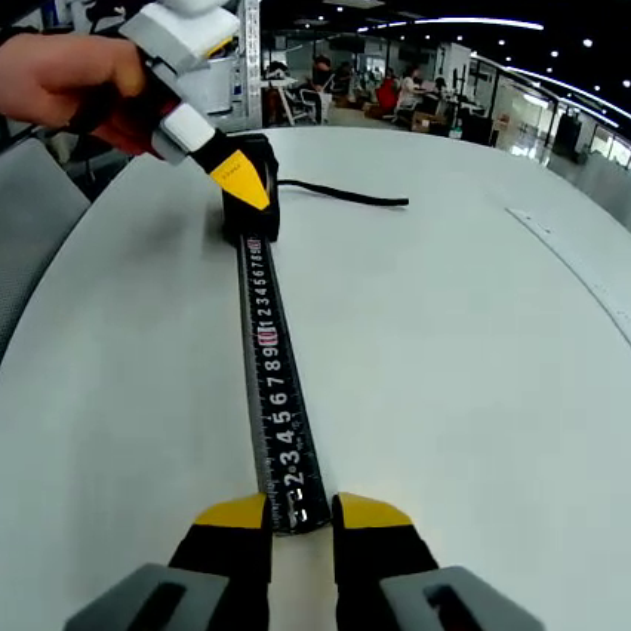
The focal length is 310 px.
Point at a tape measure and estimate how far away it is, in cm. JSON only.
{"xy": [288, 462], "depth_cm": 11.9}
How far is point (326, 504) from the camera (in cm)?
10.9
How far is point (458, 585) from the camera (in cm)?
5.0
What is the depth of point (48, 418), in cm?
14.4
